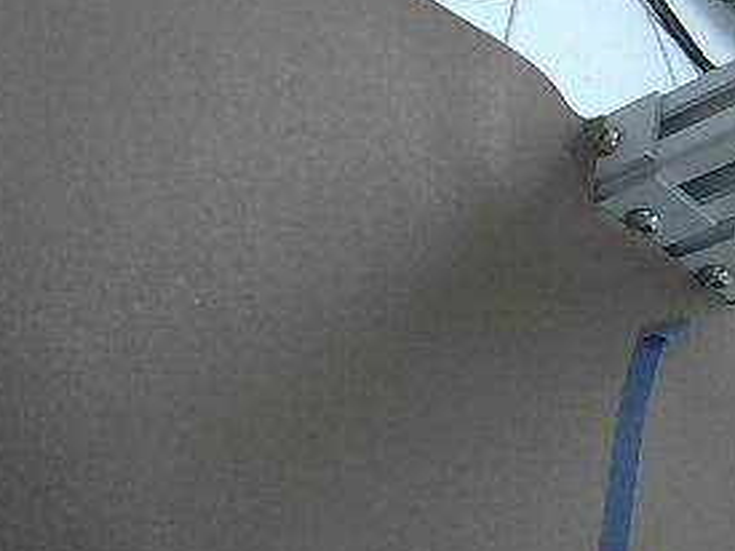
Of the two, pixel (129, 351) and pixel (260, 33), which is closest to the camera? Pixel (129, 351) is in front.
what depth is pixel (672, 169) at
(in centimetres) Around 36.6 cm.
Let me know the depth of pixel (330, 151). (in centimetres) 32.5 cm.
Can you tell me whether pixel (466, 450) or pixel (129, 341) is closer to the camera? It's pixel (129, 341).
Please estimate how far pixel (466, 450) lies from pixel (380, 268). (in centimetres) About 5.0 cm, straight-line.
Compute the depth of pixel (380, 268) in camera coordinates. (in centimetres) It's roughly 32.4 cm from the lens.
What's the straight distance from pixel (330, 151) over to pixel (672, 169) in centimetres? About 10.4 cm, straight-line.
